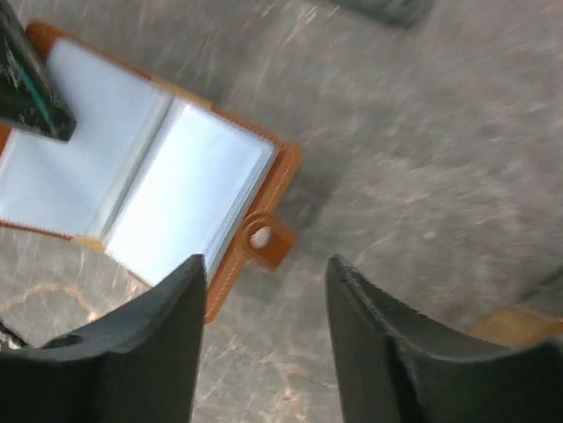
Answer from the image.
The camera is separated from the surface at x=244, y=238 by 21.1 cm.
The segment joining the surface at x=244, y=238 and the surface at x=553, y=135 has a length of 21.1 cm.
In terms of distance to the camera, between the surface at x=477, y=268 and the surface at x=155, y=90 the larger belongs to the surface at x=477, y=268.
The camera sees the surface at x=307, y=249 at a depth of 27.5 cm.
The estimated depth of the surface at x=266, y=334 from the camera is 27.4 cm.
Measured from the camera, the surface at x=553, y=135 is 26.9 cm away.
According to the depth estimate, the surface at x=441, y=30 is 27.9 cm from the camera.
